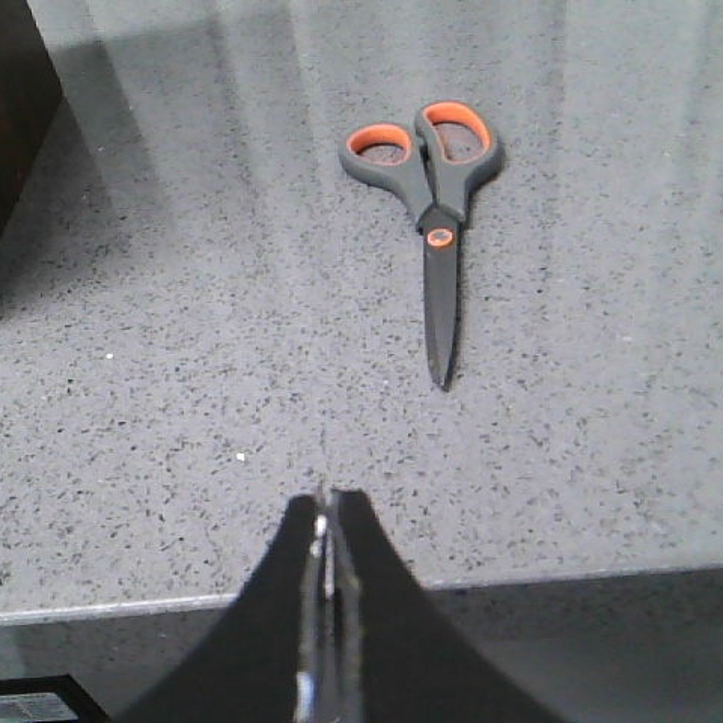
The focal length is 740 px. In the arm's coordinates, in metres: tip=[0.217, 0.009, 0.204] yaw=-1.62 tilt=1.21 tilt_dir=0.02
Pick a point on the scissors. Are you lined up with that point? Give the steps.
Scissors: pixel (433, 198)
Where the gripper would land, going straight down: below the image
Gap right in the image ≈ 0.038 m
Gap up in the image ≈ 0.233 m
Image right, in the arm's axes = (cos(yaw), sin(yaw)) = (cos(-1.62), sin(-1.62)) = (-0.049, -0.999)
Image up, in the arm's axes = (-sin(yaw), cos(yaw)) = (0.999, -0.049)
Move = gap right × image right + gap up × image up = 0.038 × (-0.049, -0.999) + 0.233 × (0.999, -0.049) = (0.231, -0.049) m
New position = tip + move = (0.217, 0.009) + (0.231, -0.049) = (0.448, -0.040) m
Distance to move = √(0.231² + (-0.049)²) = 0.236 m
Lined up (within 0.02 m)? 0.236 ≥ 0.02, so no
